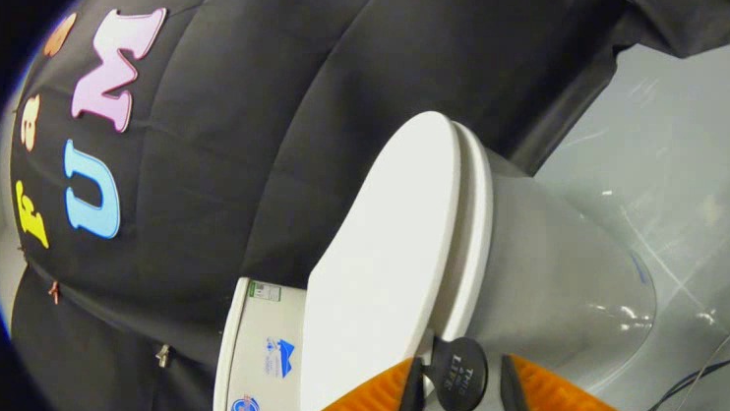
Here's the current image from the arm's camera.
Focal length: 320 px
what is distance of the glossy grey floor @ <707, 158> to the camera 28.6 cm
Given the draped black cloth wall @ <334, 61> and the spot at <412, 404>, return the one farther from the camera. the draped black cloth wall @ <334, 61>
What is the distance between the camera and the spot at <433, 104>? 64.9 cm
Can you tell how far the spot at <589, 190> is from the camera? 52.4 cm
